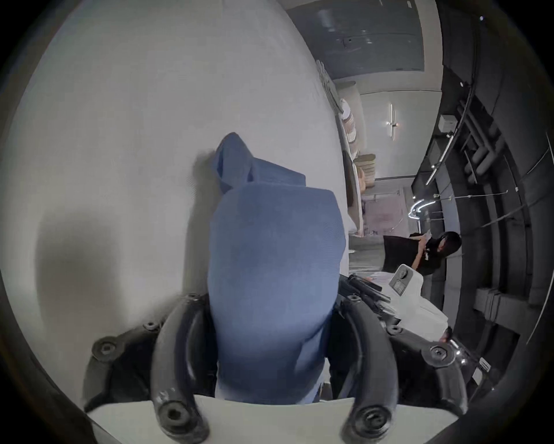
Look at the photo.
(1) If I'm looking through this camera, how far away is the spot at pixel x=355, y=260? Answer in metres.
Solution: 1.479
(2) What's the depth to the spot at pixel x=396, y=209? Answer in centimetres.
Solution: 558.6
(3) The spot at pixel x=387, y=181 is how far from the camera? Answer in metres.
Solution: 5.114
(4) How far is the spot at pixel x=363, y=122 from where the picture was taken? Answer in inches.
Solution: 103.9
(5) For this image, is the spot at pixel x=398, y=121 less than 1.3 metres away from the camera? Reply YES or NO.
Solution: NO
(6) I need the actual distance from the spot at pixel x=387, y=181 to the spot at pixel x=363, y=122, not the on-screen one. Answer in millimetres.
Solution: 3436
